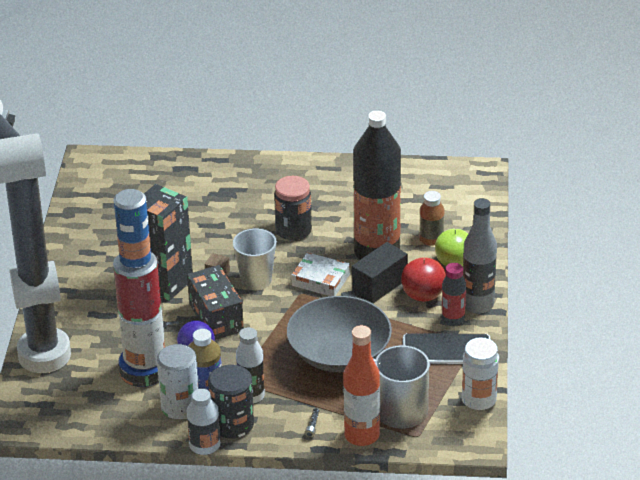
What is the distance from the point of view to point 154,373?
11.563 ft

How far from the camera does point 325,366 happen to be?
11.487 feet

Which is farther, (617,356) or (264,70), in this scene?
(264,70)

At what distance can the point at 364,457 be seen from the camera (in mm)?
3396

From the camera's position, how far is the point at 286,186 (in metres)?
3.803

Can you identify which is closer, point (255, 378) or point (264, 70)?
point (255, 378)

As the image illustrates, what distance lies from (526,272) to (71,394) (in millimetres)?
1853

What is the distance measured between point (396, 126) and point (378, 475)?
135.1cm

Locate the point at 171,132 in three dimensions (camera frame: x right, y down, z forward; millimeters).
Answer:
(-412, -298, 5603)

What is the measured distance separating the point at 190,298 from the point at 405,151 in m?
1.915

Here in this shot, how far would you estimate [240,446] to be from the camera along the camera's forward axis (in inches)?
134.72

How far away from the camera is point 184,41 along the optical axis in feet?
19.553

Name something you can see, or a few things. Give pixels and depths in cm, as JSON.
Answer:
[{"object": "jar", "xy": [292, 208], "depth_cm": 379.6}, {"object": "bottle", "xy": [251, 361], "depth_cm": 343.9}]

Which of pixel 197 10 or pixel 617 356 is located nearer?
pixel 617 356

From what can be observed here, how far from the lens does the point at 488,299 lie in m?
3.665

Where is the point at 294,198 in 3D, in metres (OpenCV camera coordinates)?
(-0.048, -0.078, 3.785)

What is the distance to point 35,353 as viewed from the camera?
356.2cm

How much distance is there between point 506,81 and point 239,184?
1.937 metres
